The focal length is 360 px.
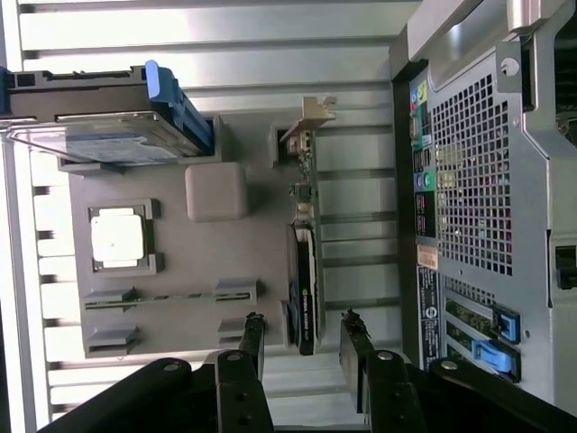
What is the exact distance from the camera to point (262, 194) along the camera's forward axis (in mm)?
315

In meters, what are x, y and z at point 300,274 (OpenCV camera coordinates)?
(0.009, 0.037, 0.242)

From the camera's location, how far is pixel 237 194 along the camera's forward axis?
0.572 ft

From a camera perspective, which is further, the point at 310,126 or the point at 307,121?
the point at 310,126

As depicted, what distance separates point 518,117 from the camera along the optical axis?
0.17m

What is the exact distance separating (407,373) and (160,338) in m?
0.27

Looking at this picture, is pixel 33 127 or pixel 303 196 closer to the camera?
pixel 33 127

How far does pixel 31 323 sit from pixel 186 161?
21.1 centimetres

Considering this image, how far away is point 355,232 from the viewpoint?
32.5 cm

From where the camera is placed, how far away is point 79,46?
1.028 ft

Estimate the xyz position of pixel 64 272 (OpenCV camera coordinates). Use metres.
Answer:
(-0.202, 0.047, 0.319)

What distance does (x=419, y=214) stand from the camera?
29.6 cm

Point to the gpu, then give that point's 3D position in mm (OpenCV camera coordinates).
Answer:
(306, 271), at (12, 34, 242)

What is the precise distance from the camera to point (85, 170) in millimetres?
281

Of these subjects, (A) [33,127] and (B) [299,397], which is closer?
(A) [33,127]

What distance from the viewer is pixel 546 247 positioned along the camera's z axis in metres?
0.16

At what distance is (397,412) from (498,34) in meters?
0.19

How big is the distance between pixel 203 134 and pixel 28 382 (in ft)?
0.93
